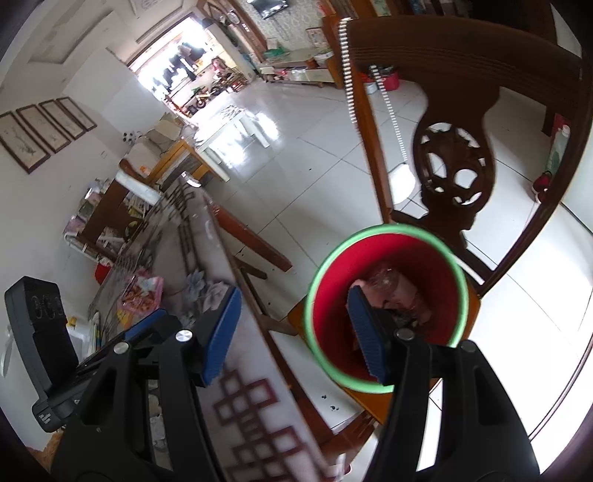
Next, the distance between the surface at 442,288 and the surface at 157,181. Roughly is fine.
They're about 2.3 m apart.
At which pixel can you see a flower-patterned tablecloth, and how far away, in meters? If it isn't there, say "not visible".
174,260, 0.5 m
